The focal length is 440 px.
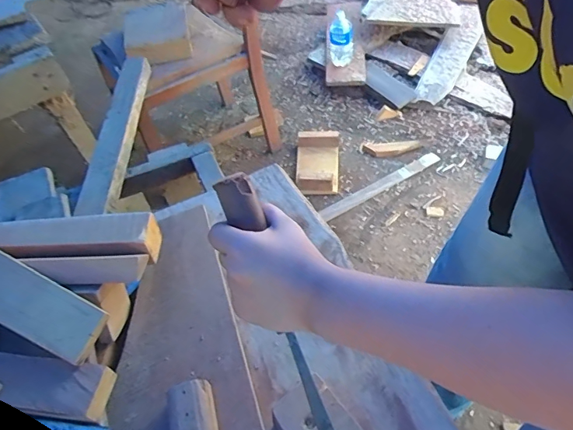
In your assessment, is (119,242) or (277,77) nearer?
(119,242)

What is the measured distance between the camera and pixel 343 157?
166.1 centimetres

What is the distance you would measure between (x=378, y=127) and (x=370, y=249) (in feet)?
1.966

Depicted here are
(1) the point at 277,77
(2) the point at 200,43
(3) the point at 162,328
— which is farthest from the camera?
(1) the point at 277,77

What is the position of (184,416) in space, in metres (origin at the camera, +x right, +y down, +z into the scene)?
(-0.100, 0.198, 0.444)

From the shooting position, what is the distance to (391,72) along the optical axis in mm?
1910

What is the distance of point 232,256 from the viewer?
1.174ft

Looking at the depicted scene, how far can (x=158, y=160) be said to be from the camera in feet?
2.575

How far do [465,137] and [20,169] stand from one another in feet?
6.156

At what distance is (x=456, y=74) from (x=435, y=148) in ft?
1.253

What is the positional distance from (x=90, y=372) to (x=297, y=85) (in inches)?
67.74

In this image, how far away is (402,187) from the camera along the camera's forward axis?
1.534m

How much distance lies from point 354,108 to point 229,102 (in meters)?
0.556

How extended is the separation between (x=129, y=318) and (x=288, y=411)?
24.0 cm

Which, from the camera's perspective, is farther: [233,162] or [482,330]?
[233,162]

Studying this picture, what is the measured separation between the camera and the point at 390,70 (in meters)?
1.923

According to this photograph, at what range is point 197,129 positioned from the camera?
73.02 inches

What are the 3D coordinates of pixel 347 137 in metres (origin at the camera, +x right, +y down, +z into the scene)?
(0.242, -0.307, 1.725)

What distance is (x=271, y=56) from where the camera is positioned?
2.123 meters

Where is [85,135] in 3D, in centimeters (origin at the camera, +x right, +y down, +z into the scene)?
(-52.4, -20.9, 115.3)

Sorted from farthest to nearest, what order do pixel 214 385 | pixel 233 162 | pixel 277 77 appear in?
pixel 277 77 → pixel 233 162 → pixel 214 385

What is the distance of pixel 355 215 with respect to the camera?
1470 mm

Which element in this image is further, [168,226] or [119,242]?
[168,226]
